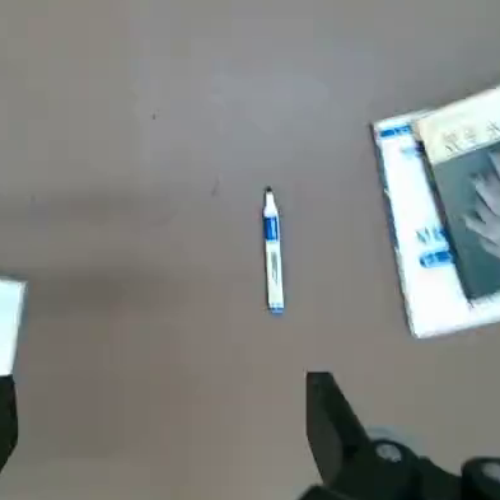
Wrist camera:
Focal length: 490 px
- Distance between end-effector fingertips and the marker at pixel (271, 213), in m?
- 0.383 m away.
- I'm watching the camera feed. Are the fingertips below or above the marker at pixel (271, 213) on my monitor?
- The fingertips appear below the marker at pixel (271, 213) in the picture.
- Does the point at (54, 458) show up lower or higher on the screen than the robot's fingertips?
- The point at (54, 458) is lower in the image.
